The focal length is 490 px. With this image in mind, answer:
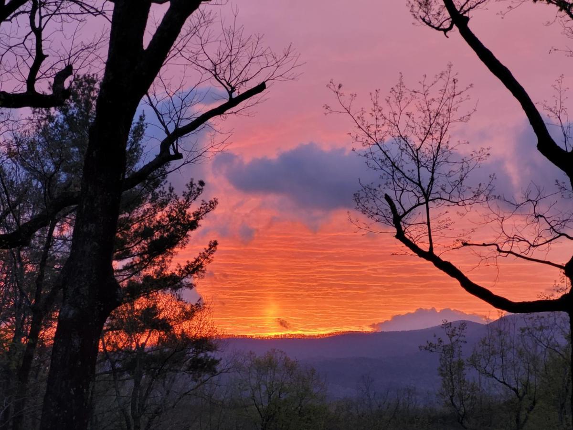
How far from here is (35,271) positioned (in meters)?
17.8

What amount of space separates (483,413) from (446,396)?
22592 millimetres

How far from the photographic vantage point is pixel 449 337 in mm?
30328

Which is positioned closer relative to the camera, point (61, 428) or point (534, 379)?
point (61, 428)

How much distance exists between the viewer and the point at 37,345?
1552cm

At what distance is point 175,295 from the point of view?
738 inches

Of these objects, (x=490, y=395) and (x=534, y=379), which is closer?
(x=534, y=379)

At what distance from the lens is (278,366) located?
39344mm

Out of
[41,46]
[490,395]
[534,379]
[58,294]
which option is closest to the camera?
[41,46]

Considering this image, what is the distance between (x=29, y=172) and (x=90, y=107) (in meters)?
2.80

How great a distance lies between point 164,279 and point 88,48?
35.9 ft

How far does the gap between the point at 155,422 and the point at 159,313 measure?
4680 mm

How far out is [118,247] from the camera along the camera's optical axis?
592 inches

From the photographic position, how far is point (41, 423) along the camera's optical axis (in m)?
4.11

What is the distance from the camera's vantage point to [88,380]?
14.3ft

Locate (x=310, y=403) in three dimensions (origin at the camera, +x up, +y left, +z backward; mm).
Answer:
(-13710, -1716, -35438)

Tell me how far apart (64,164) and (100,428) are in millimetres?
11812

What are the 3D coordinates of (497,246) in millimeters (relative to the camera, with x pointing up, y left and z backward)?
(-555, -3688, -8539)

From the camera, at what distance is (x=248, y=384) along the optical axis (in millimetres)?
36594

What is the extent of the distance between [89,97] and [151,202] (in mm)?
4248

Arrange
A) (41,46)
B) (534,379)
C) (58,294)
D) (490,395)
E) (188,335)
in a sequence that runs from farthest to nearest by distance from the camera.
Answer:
(490,395)
(534,379)
(188,335)
(58,294)
(41,46)

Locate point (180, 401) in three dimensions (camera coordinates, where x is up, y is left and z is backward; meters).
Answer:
(-8.68, 4.92, -22.72)

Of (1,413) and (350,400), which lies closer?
(1,413)
